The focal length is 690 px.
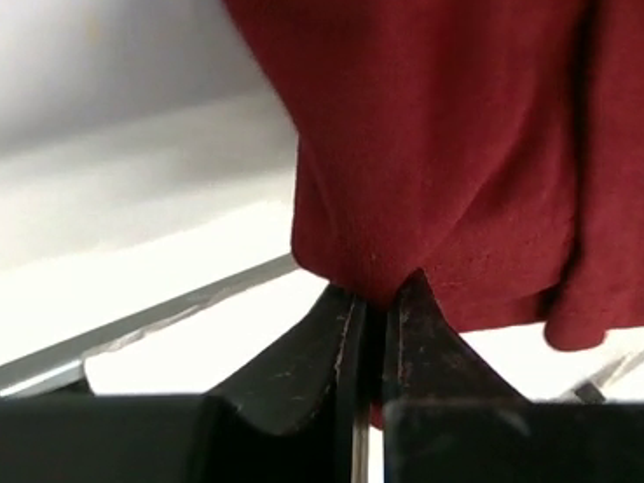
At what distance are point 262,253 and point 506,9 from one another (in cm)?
10.7

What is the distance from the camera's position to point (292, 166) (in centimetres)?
19.9

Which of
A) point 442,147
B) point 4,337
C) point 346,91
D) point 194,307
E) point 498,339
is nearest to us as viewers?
point 346,91

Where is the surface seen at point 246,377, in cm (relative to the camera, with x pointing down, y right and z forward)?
(1.6, -0.9, 8.5)

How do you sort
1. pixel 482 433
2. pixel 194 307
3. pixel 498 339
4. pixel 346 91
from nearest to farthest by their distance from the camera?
pixel 482 433 → pixel 346 91 → pixel 194 307 → pixel 498 339

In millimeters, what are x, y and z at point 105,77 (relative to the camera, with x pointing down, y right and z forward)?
(-34, -44, 145)

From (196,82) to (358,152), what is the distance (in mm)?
50

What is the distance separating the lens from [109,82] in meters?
0.146

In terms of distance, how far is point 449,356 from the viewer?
89 mm

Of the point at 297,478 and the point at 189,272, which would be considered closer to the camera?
the point at 297,478

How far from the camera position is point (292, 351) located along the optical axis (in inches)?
3.69

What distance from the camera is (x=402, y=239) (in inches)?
5.20

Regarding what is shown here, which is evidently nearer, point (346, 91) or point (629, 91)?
point (346, 91)

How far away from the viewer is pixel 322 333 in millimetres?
100

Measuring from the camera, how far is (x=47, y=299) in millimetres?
186

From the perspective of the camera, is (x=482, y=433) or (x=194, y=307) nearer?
(x=482, y=433)

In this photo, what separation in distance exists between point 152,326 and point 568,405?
20.1cm

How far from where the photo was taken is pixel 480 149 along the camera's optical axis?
0.168 m

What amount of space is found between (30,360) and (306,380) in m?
0.143

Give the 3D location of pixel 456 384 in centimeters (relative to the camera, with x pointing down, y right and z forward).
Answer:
(1.7, 1.6, 8.0)

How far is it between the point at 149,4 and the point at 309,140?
0.137 ft

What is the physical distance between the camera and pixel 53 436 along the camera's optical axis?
0.116 ft
